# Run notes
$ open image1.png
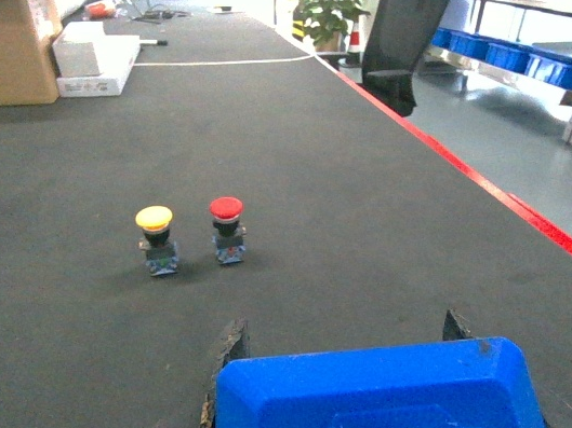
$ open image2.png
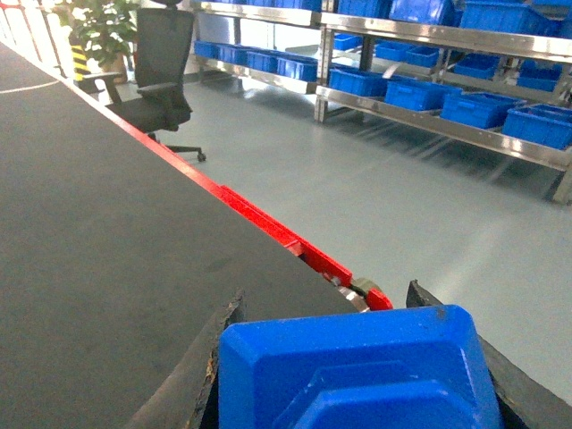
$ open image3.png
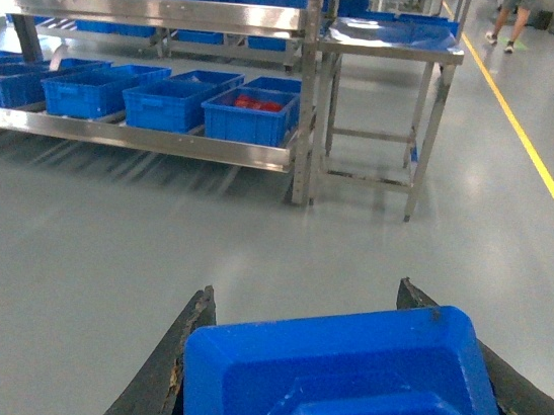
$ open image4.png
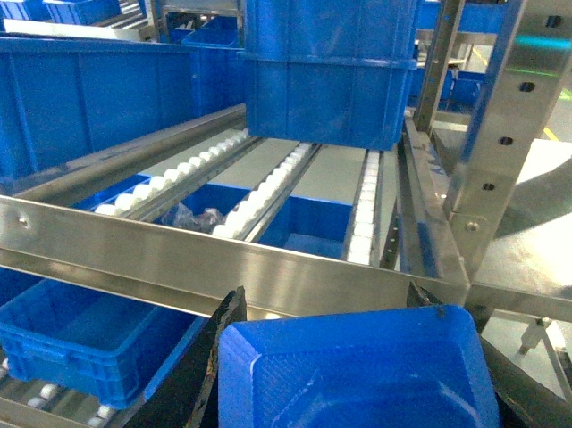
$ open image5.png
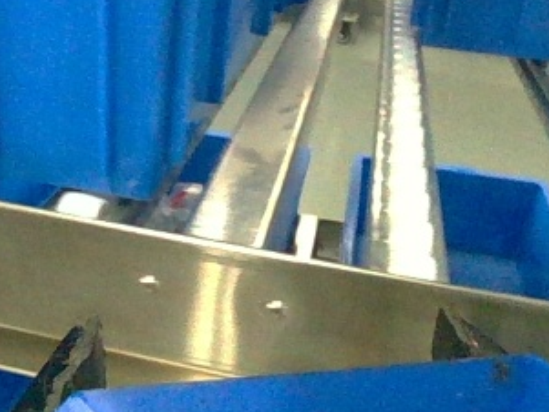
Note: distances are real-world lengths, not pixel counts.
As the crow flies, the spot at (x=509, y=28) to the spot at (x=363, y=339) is 50.0 cm.
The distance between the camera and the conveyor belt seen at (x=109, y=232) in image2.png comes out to 56.3 cm.
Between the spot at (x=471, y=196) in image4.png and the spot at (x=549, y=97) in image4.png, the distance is 11.0 cm.
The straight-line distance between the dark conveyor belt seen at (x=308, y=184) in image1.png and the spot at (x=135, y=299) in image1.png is 35.3 cm.
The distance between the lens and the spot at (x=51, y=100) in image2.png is 109.3 cm.
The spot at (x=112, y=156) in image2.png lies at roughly 80.1 cm from the camera.
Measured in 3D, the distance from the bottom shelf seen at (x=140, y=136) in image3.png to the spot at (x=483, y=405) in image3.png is 194.2 cm.
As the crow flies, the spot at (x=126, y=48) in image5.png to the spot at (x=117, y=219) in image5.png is 9.0 cm.
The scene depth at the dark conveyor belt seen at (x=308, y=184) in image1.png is 73.7 cm.
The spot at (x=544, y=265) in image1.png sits 55.0 cm from the camera.
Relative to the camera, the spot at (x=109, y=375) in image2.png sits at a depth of 36.1 cm.
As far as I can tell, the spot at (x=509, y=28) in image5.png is 72.8 cm from the camera.
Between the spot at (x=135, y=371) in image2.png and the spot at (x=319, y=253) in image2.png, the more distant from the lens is the spot at (x=319, y=253) in image2.png.
